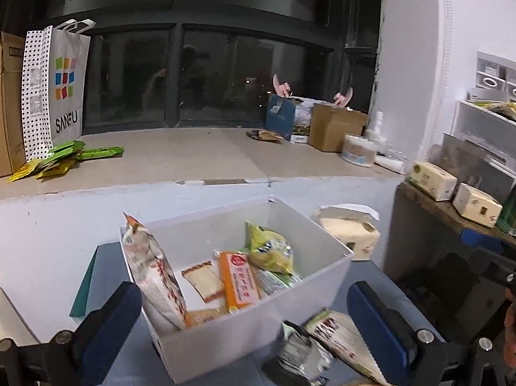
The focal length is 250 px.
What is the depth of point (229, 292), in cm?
37.0
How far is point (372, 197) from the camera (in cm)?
67.1
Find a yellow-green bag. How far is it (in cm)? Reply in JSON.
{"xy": [269, 247], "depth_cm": 39.7}
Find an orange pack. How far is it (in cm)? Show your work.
Position in the image: (239, 280)
Edge pixels: (222, 282), (253, 274)
Apparent size = √((253 - 222)² + (282 - 274)²) = 32 px
Real size ≈ 5.4 cm
Depth = focal length · real size / apparent size = 250 · 5.4 / 32 = 42.2 cm
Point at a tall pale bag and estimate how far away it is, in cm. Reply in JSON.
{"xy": [156, 275], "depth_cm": 28.7}
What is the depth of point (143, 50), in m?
0.74
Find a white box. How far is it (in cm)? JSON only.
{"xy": [263, 330], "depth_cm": 28.5}
